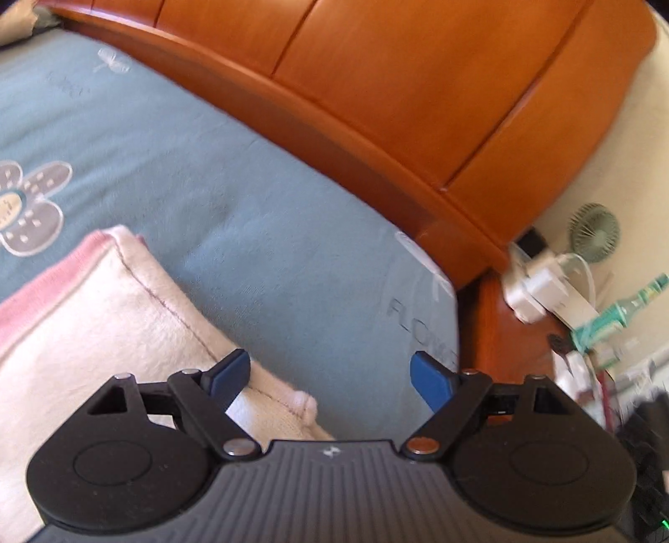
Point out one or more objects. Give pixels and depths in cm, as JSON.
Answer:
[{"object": "garment", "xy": [104, 326], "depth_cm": 12.5}]

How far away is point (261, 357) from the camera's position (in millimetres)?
213

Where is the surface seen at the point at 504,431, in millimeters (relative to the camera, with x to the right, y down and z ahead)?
(41, 35, 60)

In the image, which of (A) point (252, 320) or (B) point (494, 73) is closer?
(A) point (252, 320)

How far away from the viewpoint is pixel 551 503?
35 millimetres

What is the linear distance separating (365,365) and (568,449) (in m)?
0.214

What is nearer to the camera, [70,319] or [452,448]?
[452,448]

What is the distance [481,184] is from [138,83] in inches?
18.92

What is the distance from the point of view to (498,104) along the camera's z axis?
269mm

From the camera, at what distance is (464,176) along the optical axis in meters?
0.326

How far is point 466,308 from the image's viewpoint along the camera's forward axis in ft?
1.348

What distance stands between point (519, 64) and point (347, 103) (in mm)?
212

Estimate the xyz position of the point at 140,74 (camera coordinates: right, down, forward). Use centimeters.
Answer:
(-28.9, -31.6, 32.6)

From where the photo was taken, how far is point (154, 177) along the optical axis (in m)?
0.249

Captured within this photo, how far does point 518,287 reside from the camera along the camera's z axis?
0.391m

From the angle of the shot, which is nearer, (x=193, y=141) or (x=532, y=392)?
(x=532, y=392)

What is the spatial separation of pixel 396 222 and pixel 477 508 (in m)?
0.372

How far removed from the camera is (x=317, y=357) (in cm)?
23.8
